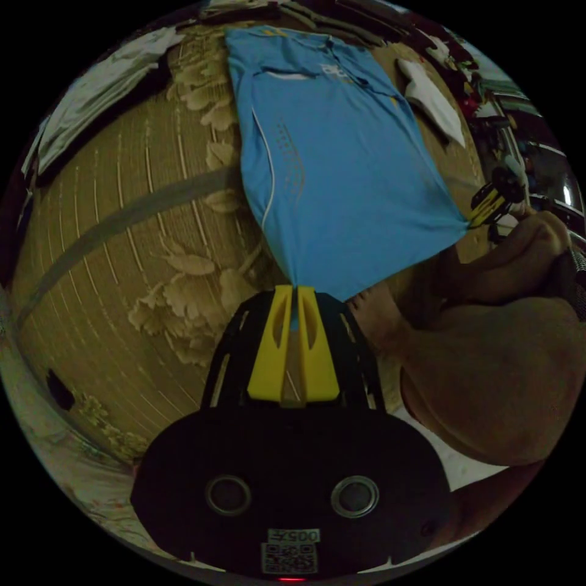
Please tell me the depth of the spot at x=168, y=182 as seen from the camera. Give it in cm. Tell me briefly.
Measured from the camera, the spot at x=168, y=182 is 17.5 centimetres away.
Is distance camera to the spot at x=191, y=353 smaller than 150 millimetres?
No.
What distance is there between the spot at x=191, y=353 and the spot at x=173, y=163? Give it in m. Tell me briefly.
A string stretched from the spot at x=191, y=353 to the spot at x=173, y=163 would measure 0.316 metres.
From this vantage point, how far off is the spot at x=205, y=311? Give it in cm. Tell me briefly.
Relative to the camera, the spot at x=205, y=311 sits at a depth of 25.6 centimetres.
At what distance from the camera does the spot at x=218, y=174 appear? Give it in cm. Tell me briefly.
The distance from the camera to the spot at x=218, y=174 is 19.9 centimetres.
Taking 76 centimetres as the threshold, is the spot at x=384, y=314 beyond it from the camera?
No.
